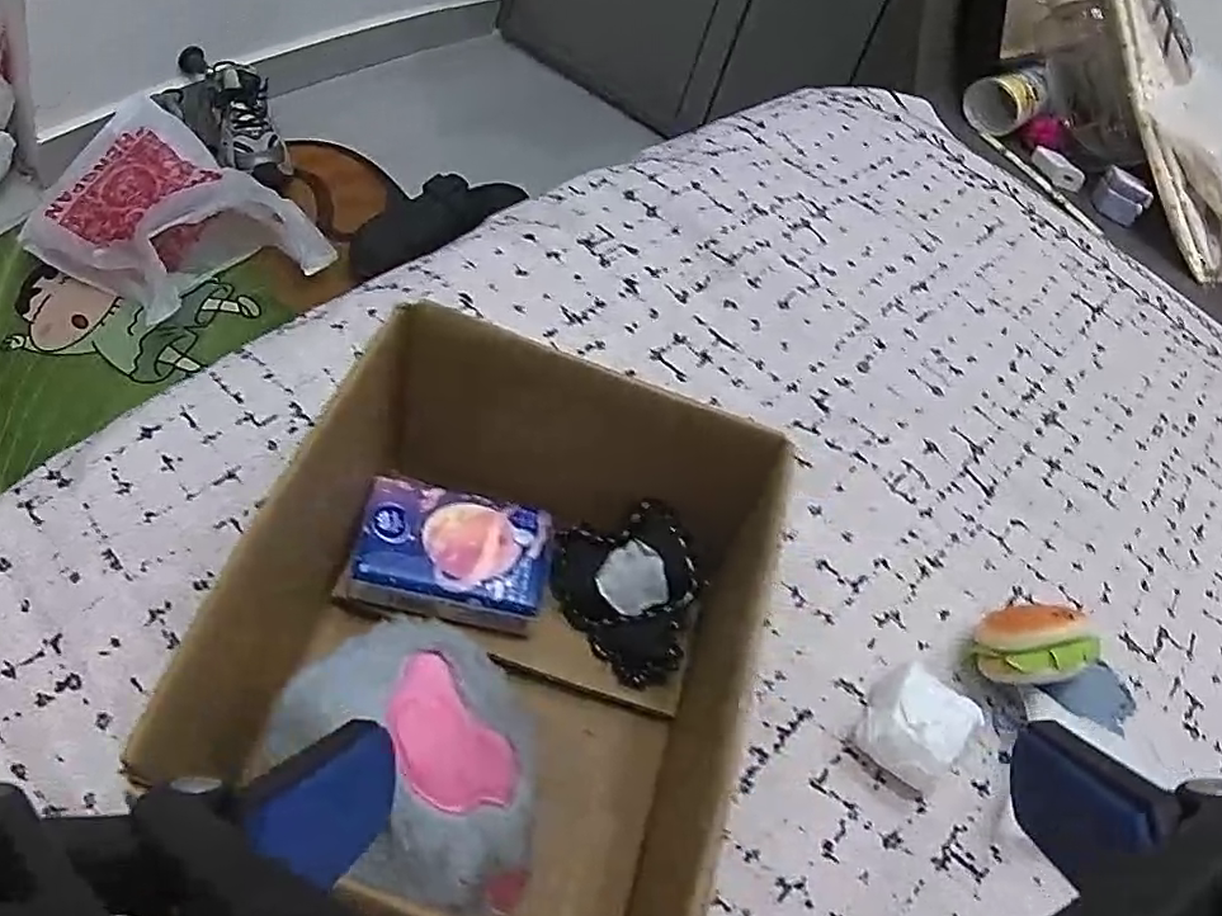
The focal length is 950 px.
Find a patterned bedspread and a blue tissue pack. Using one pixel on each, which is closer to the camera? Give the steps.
Patterned bedspread: at (1001, 410), depth ≈ 54.5 cm
Blue tissue pack: at (444, 553), depth ≈ 34.1 cm
Comparison: 34.1 < 54.5
Closer to the camera: blue tissue pack
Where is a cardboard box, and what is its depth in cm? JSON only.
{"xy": [451, 399], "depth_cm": 35.4}
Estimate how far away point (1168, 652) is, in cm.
44.6
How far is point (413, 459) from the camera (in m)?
0.38
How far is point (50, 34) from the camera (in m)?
0.90
